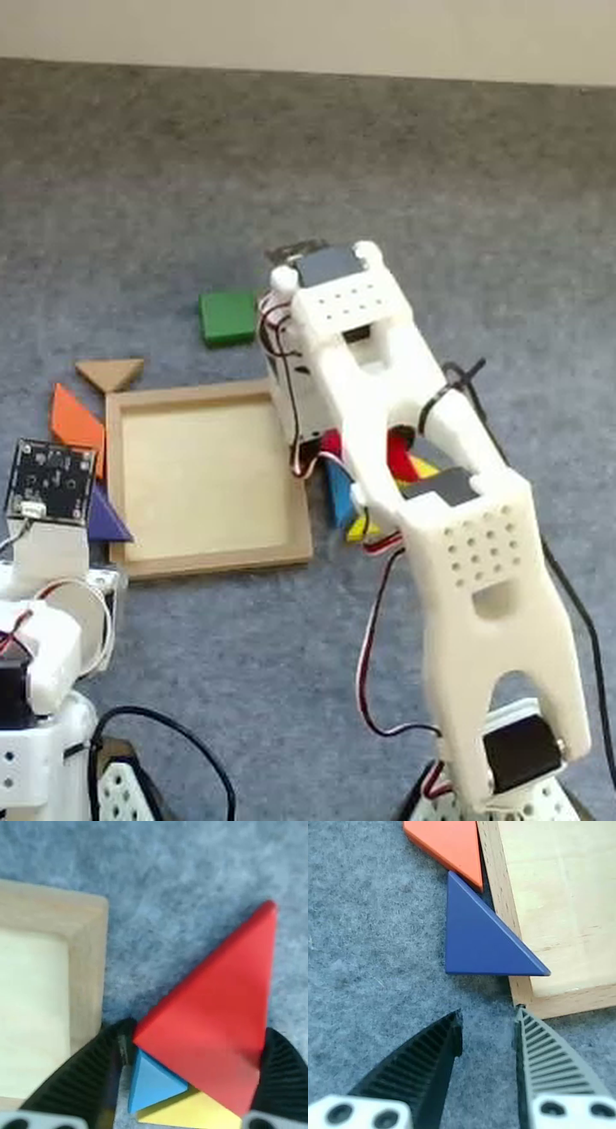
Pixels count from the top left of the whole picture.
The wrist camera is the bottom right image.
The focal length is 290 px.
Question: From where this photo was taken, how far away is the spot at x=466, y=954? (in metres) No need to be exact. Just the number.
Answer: 0.13

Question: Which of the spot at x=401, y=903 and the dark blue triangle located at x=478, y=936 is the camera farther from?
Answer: spot at x=401, y=903

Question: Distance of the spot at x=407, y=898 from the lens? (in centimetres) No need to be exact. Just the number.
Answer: 15

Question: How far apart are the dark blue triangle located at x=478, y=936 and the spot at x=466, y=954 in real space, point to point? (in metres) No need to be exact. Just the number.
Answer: 0.01

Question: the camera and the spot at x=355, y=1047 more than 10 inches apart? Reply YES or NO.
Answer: NO.

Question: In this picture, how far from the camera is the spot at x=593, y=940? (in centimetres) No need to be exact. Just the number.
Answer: 13

